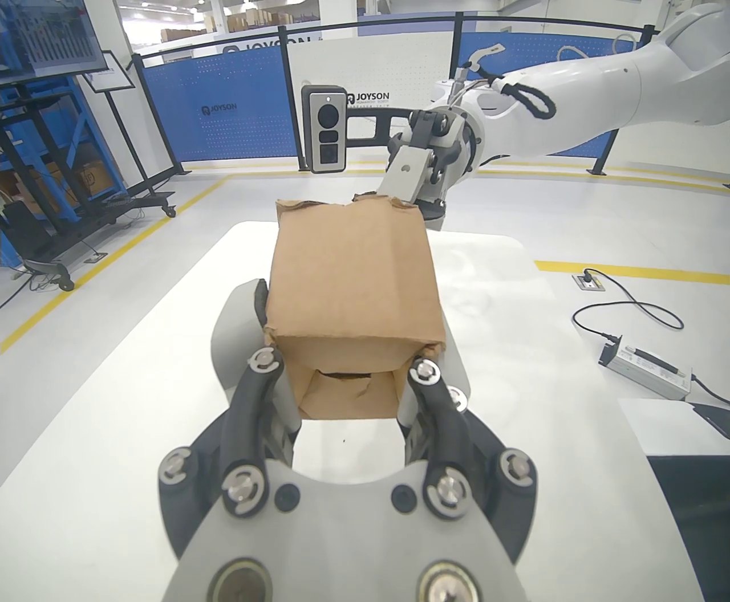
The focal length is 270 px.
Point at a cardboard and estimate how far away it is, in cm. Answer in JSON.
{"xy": [353, 304], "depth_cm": 10.4}
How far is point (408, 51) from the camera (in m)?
2.084
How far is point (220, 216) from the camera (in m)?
2.120
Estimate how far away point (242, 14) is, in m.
3.032
